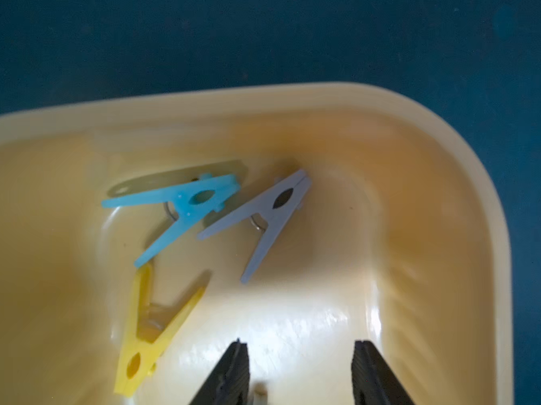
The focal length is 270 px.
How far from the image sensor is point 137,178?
0.13 meters

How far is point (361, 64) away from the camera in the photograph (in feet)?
0.45

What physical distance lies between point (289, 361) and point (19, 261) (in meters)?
0.12

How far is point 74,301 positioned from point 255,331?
84mm

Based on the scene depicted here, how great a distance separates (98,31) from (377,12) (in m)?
0.13

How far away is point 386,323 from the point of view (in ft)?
0.45

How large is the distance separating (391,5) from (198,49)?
98mm

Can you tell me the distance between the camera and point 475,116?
139 millimetres

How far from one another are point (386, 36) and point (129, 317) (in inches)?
7.20

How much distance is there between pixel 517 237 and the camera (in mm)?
145

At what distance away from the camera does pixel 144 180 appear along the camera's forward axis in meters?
0.13

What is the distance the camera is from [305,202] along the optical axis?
0.14 m

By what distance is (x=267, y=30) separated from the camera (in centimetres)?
13.3

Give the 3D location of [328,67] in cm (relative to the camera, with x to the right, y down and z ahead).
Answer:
(3.0, -6.3, 13.5)

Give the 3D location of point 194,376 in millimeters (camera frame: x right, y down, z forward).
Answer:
(-39, 85, 141)

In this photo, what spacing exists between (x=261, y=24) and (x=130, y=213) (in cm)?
10.6

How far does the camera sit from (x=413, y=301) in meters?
0.12

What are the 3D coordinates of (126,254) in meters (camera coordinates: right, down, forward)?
(-0.069, 0.024, 0.135)
